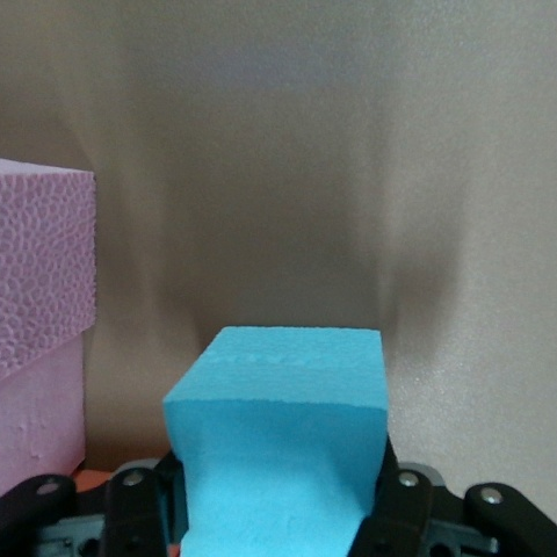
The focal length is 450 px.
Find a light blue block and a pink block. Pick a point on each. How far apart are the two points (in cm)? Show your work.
Light blue block: pixel (276, 414), depth ≈ 11.5 cm
Pink block: pixel (19, 219), depth ≈ 13.0 cm
Offset across the image ≈ 9.2 cm
Depth offset = 13.0 − 11.5 = 1.5 cm
Total distance = √(offset across the image² + depth offset²) = √(9.2² + 1.5²) = 9.3 cm
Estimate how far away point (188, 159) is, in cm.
15.9
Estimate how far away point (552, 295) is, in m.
0.16
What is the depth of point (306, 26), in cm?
14.5
